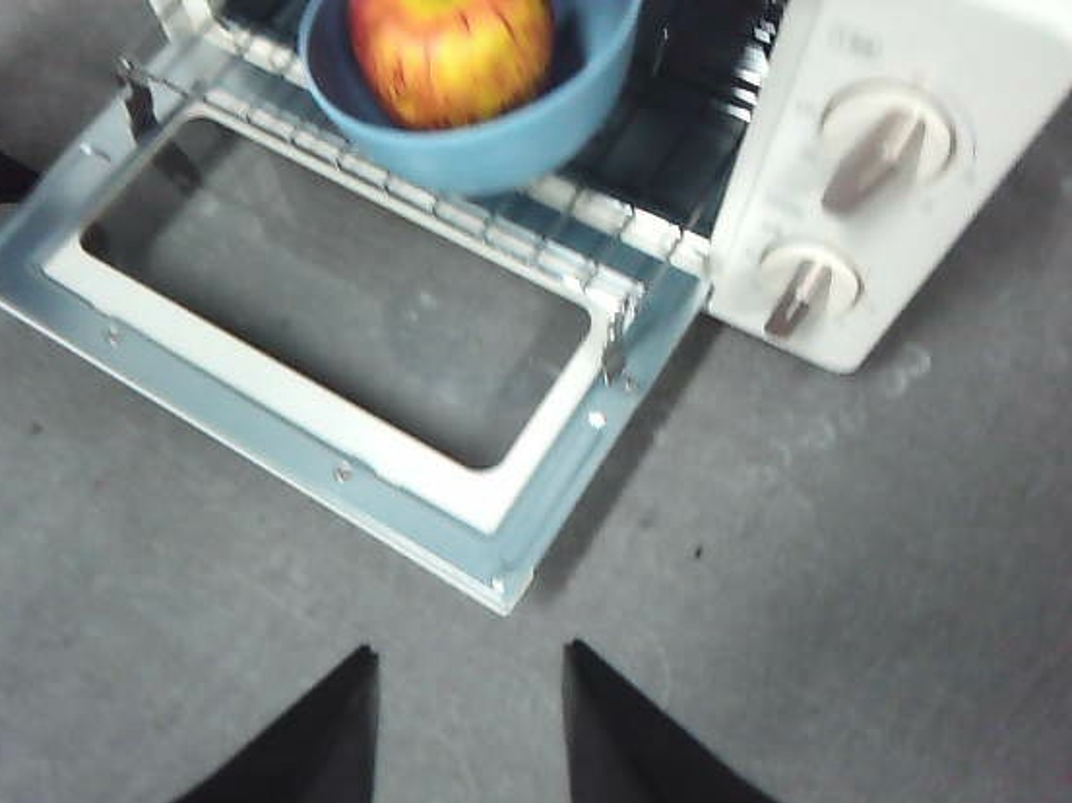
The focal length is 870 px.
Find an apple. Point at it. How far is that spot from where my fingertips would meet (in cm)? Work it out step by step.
Where the fingertips would meet: pixel (474, 672), depth ≈ 12.3 cm
Apple: pixel (444, 63), depth ≈ 29.2 cm
Ahead = object depth - fingertip depth = 29.2 - 12.3 = 16.9 cm
Right of the fingertips ≈ -0.8 cm
Down from the fingertips ≈ -16.3 cm
Total distance = √(ahead² + right² + down²) = √(16.9² + (-0.8)² + (-16.3)²) = 23.5 cm
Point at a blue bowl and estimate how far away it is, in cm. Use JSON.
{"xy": [493, 156], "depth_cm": 28.7}
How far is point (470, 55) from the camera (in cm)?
29.1
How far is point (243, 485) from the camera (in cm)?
39.0
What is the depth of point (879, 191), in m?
0.27
